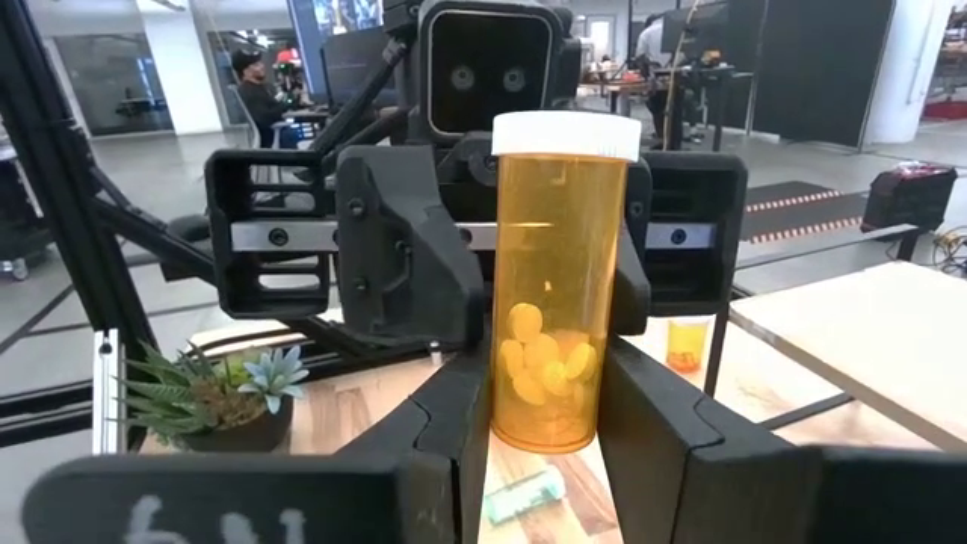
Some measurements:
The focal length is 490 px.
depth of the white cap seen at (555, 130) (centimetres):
8
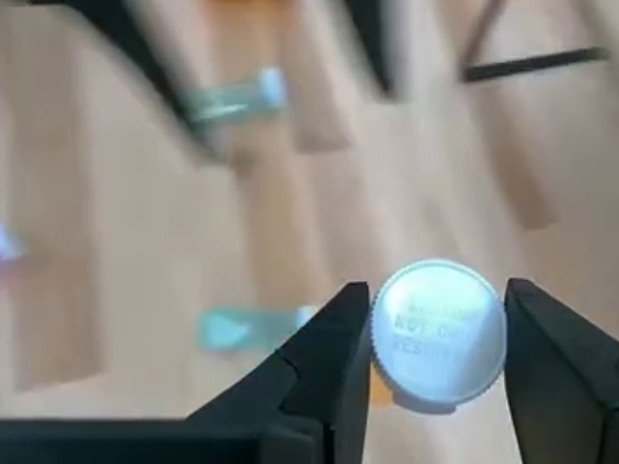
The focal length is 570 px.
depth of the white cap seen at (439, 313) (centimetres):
9
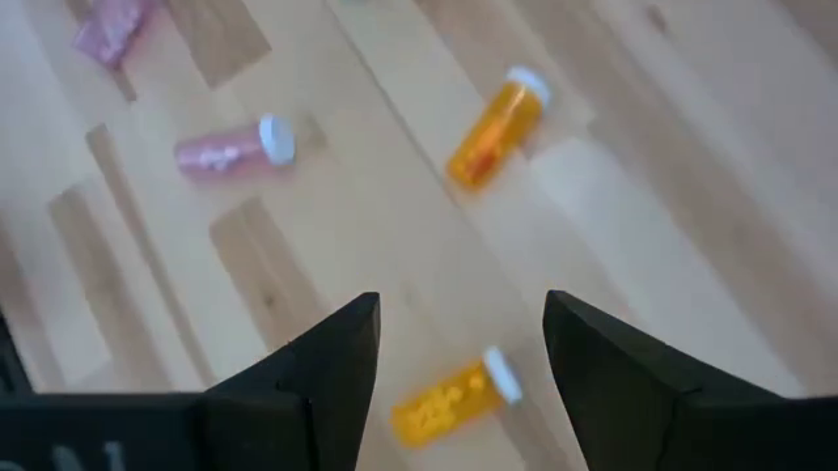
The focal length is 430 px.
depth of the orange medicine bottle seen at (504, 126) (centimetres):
22
